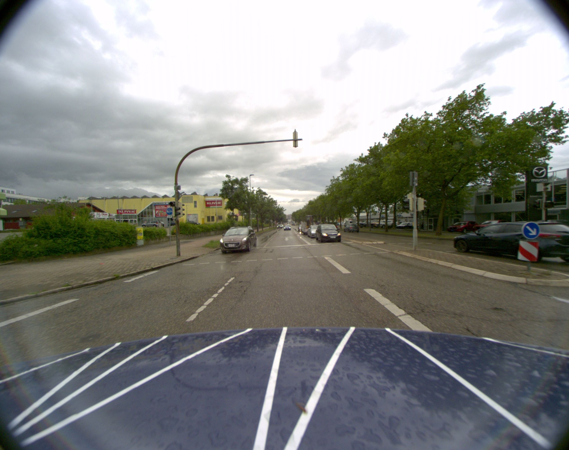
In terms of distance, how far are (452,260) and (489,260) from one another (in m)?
2.02

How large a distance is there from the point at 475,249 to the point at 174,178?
15.0m

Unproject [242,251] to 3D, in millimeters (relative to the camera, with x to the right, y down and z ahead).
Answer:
(-2866, 1646, 13318)

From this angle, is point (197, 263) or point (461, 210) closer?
point (197, 263)

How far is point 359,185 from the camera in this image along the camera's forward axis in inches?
1125

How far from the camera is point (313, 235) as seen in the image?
21407mm

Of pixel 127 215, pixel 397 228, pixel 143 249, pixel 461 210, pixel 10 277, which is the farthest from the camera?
pixel 127 215

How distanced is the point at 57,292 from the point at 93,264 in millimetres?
4400

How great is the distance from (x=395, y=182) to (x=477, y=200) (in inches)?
947

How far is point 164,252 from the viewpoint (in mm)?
13093

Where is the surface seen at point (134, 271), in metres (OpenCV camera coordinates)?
(-6.00, 1.77, 7.95)

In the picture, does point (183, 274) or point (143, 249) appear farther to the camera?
point (143, 249)

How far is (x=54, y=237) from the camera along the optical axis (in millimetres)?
10230

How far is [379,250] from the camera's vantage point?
37.3 ft

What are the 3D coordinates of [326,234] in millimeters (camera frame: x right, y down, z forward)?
(3310, 571, 16033)

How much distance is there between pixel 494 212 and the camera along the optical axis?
28.2m

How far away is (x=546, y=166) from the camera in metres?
16.9

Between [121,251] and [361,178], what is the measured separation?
95.8ft

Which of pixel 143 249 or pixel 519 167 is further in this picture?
pixel 519 167

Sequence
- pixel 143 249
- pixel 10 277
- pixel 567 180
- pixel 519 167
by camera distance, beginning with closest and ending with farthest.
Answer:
1. pixel 10 277
2. pixel 143 249
3. pixel 519 167
4. pixel 567 180

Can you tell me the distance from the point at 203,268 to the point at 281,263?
10.8ft

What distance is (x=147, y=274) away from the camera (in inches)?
306

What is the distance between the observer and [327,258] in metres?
9.73
